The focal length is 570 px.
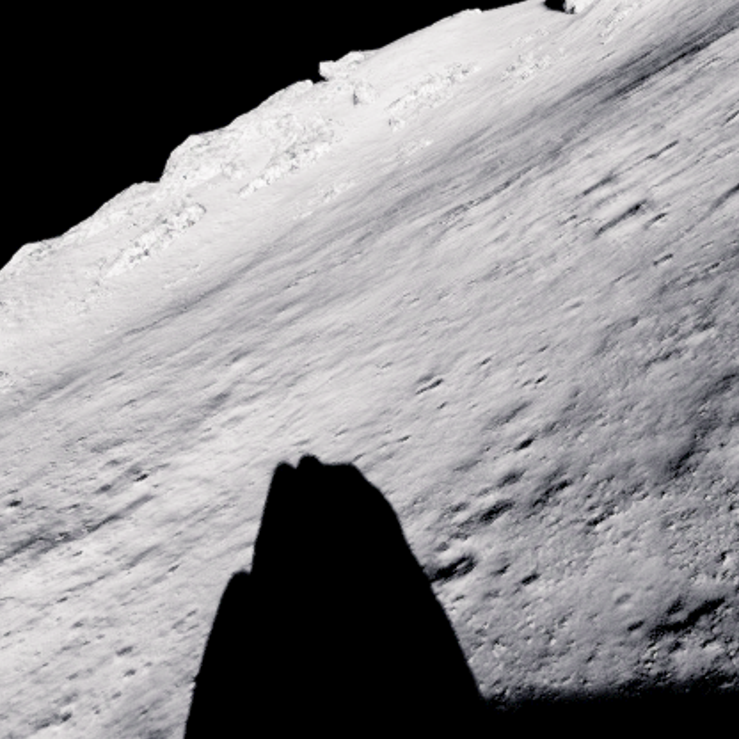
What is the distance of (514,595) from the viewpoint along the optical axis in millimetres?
9248

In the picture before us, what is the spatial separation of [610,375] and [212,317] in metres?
25.0

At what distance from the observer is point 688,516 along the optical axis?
27.8 ft

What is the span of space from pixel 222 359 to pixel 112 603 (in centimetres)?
1241

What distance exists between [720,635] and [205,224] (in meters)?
56.0

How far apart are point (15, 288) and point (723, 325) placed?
61.7 metres

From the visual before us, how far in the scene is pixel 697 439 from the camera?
9.37 m

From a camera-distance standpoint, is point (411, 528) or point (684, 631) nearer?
point (684, 631)

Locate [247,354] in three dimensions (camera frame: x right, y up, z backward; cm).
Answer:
(-540, 78, -2465)

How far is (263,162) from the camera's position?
63.0 metres

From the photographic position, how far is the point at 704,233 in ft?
44.1

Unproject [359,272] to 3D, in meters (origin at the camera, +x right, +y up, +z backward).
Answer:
(-0.53, 4.63, -26.13)

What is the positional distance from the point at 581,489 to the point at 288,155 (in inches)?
2247

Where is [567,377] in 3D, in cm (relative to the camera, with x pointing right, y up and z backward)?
(422, -8, -1269)

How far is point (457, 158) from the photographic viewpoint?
38198 mm

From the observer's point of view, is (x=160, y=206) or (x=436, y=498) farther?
(x=160, y=206)

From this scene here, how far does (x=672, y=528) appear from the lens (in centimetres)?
847

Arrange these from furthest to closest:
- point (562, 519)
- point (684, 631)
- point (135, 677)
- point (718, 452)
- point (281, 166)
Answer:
point (281, 166), point (135, 677), point (562, 519), point (718, 452), point (684, 631)

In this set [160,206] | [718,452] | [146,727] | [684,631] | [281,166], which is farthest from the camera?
[160,206]

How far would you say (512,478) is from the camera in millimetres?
11359

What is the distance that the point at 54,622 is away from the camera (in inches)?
597

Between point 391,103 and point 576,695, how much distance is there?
204 feet
